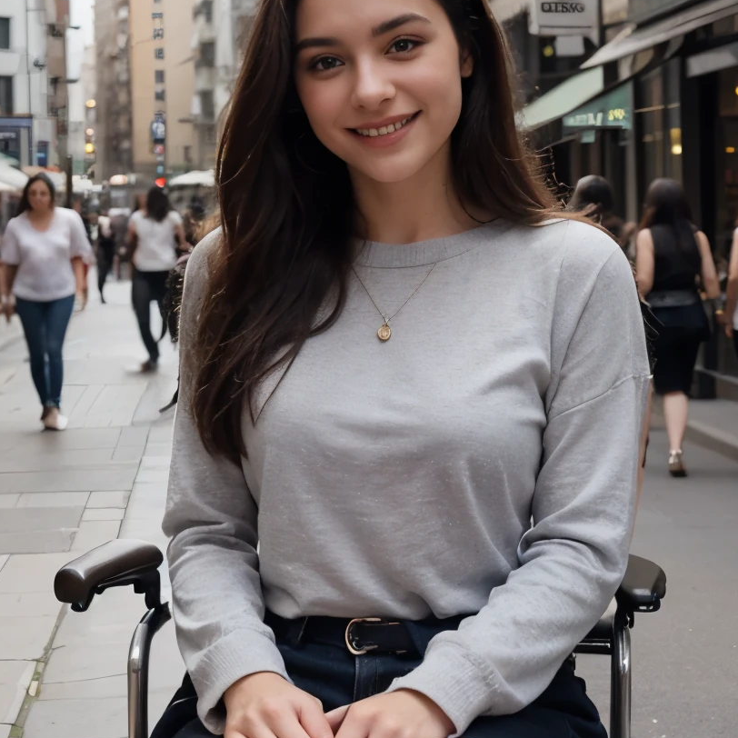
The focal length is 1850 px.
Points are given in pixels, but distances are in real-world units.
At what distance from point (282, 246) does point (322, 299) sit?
0.12 m

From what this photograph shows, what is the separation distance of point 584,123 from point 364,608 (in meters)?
17.2

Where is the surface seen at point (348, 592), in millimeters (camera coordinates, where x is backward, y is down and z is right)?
(-2644, 320, -29)

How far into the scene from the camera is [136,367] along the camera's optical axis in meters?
19.2

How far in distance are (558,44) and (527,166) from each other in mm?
21928

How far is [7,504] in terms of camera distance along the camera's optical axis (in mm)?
10092

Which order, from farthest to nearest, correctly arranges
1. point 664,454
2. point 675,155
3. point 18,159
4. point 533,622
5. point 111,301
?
point 18,159
point 111,301
point 675,155
point 664,454
point 533,622

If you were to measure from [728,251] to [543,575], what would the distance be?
1558cm

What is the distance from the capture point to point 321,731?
246 cm

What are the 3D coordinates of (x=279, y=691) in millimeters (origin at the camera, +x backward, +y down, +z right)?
(-2504, 439, -122)

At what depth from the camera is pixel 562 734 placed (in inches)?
100

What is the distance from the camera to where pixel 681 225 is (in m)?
11.7

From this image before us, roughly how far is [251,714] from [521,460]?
0.54 metres

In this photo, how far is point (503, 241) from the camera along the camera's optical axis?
282cm

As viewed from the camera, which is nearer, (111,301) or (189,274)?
(189,274)

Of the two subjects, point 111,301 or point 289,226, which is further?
point 111,301

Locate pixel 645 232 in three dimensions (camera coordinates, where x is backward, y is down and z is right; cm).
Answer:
(-1171, -86, 174)

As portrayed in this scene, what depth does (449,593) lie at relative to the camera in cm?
263

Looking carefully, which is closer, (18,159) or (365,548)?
(365,548)

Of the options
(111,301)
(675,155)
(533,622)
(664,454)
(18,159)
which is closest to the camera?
(533,622)

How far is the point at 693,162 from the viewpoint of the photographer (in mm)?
18151

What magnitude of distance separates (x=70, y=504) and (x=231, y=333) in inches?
292

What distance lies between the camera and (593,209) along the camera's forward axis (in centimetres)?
305
